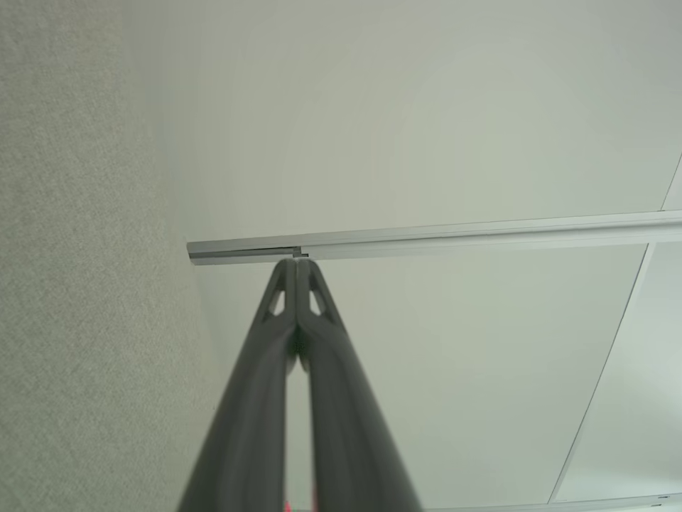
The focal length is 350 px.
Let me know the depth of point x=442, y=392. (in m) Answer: The camera is 0.94 m from point x=442, y=392.
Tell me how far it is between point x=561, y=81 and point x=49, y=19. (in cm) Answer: I get 72 cm.
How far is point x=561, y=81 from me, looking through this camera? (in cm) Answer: Its depth is about 61 cm.
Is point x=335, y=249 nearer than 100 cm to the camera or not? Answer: Yes
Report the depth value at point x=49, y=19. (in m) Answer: The camera is 0.19 m from point x=49, y=19.
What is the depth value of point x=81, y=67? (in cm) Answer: About 22 cm from the camera.
